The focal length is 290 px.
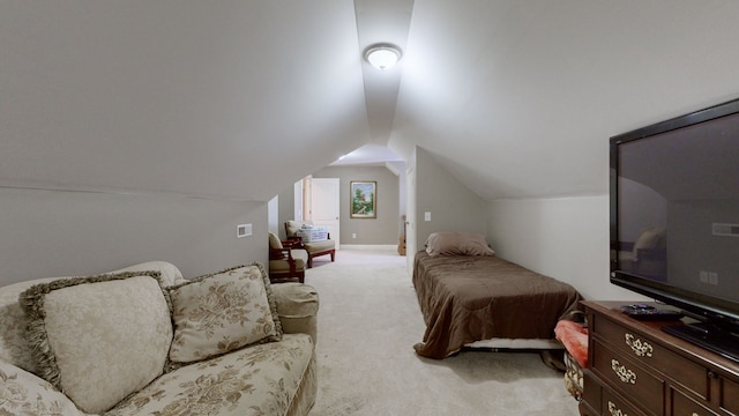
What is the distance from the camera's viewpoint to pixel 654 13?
3.30 feet

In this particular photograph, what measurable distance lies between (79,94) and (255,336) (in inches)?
47.9

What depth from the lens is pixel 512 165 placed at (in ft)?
9.02

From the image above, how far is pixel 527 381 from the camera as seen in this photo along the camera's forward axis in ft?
6.49

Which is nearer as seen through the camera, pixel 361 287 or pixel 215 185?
pixel 215 185

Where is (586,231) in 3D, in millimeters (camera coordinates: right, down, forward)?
(1749, 191, 2340)

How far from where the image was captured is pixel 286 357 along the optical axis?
135cm

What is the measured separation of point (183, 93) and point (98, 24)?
1.46 ft

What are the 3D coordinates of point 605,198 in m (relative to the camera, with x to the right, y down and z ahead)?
(1.73, -0.07, 2.13)

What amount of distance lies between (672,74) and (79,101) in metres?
2.22

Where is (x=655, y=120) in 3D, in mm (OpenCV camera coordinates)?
(1354, -413, 1372)

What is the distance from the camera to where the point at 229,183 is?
8.23ft

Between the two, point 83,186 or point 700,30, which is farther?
point 83,186

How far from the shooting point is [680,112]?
125 cm

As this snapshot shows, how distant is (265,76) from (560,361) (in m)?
2.80

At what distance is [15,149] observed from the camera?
1.03m

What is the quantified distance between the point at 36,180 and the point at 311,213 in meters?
6.56

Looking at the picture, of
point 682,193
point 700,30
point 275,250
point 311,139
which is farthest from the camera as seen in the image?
point 275,250

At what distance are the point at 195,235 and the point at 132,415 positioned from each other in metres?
1.62

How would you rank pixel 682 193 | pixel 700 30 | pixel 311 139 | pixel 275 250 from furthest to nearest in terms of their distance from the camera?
pixel 275 250, pixel 311 139, pixel 682 193, pixel 700 30

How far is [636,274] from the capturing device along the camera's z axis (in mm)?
1444

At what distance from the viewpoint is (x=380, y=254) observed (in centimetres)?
705

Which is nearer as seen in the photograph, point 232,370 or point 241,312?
point 232,370
